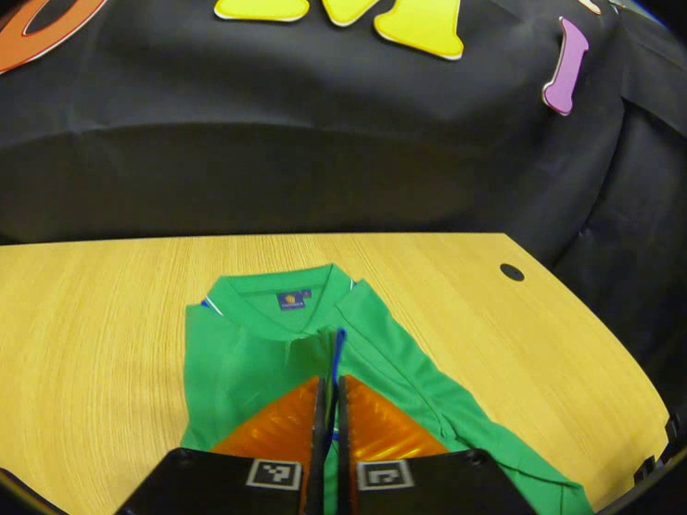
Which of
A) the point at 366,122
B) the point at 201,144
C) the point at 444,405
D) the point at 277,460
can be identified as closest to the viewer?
the point at 277,460

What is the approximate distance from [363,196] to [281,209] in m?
0.119

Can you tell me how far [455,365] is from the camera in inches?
10.05

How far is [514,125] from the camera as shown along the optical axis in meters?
0.398

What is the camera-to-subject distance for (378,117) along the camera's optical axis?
34.0cm

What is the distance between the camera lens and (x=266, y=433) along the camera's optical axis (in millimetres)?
87

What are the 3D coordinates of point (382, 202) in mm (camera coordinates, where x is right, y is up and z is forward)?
(58, 93, 430)

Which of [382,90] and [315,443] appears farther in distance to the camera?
[382,90]

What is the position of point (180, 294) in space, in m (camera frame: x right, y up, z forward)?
(-0.176, -0.044, 0.283)

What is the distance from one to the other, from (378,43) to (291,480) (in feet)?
1.416

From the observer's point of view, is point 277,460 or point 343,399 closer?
point 277,460

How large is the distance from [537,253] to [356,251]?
0.553m

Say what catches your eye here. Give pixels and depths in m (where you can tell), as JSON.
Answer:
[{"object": "green shirt", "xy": [414, 378], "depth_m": 0.241}, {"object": "wooden table", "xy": [71, 341]}]

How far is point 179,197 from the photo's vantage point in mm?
330

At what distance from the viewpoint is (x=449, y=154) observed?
1.320 feet

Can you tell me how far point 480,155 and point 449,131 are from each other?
3.35 inches

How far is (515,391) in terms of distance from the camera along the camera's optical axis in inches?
9.02

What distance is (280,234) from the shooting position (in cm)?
41.5
